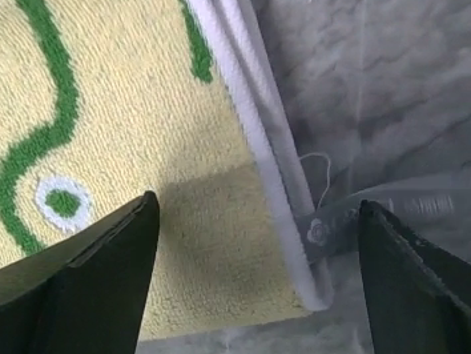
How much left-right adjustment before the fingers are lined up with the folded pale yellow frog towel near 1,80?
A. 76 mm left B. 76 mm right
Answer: A
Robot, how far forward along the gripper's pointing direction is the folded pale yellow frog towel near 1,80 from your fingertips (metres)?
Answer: 0.031 m
